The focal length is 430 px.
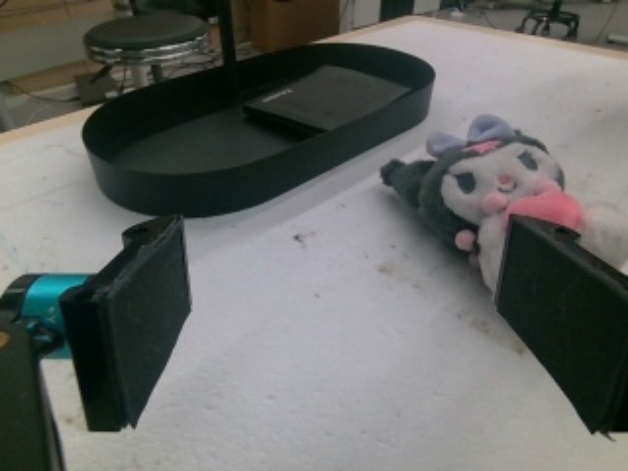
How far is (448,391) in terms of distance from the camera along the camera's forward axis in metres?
0.165

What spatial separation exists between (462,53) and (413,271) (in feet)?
1.317

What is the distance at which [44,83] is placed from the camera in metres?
1.781

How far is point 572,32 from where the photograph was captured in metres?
2.231

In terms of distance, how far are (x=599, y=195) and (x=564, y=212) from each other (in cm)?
13.2

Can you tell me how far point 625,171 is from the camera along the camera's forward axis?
0.296m

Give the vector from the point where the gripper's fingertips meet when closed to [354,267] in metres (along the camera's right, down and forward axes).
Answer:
(0.013, 0.009, 0.105)

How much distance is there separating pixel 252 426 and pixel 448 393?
0.247 feet

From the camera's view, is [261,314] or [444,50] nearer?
[261,314]

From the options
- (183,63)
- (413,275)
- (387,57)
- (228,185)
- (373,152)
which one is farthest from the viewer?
(183,63)

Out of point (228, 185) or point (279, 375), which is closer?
point (279, 375)

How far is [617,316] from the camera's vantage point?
70 millimetres

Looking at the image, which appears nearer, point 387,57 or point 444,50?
point 387,57

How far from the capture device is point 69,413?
0.512ft

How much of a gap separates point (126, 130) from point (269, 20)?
6.612ft

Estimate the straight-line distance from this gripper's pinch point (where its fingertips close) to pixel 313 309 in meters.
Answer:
0.087

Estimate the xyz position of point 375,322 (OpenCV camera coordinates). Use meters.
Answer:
(0.027, 0.039, 0.191)

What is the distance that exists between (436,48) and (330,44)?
18.0 centimetres

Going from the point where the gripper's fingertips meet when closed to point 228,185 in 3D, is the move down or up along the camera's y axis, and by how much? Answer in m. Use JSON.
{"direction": "up", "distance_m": 0.036}

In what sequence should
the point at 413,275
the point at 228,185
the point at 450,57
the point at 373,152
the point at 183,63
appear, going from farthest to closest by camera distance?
the point at 183,63, the point at 450,57, the point at 373,152, the point at 228,185, the point at 413,275

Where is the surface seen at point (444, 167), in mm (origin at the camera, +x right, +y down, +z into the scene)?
(64, -34, 212)

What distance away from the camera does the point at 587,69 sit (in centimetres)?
46.8

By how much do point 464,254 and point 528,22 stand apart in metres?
2.669

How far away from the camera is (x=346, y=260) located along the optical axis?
22.3 cm

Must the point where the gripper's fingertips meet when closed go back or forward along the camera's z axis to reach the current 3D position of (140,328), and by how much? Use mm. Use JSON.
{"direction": "back", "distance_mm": 37}

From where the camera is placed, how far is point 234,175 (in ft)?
0.789

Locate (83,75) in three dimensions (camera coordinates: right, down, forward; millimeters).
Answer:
(-1023, -709, 1857)
